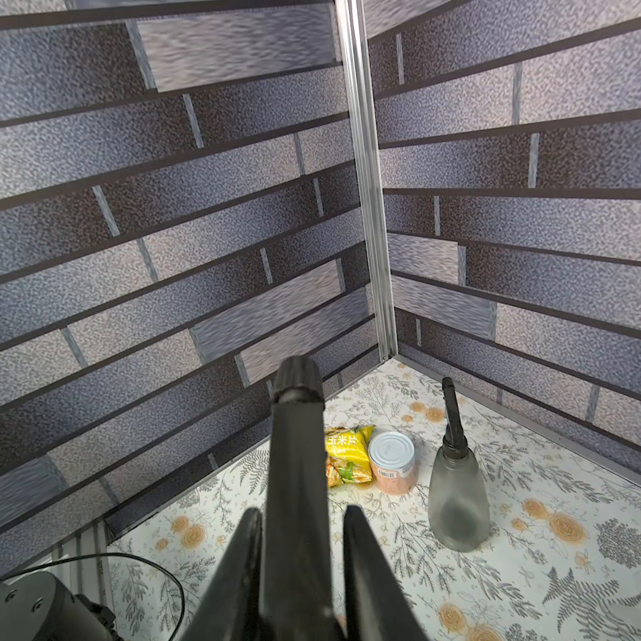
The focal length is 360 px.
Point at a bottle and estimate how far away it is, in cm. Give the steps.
Pixel: (460, 506)
Edge pixels: (444, 378), (463, 551)
Apparent span = √((463 − 444)² + (551 − 378)²) = 174 px
Actual span ≈ 23.1 cm
Distance = focal length × actual span / apparent span = 360 × 23.1 / 174 = 47.8 cm
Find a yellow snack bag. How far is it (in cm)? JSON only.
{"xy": [345, 444], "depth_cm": 64.2}
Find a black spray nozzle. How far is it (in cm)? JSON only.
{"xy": [456, 446], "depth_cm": 44.6}
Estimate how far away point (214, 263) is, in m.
0.654
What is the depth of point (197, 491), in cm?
68.5
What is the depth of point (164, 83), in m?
0.535
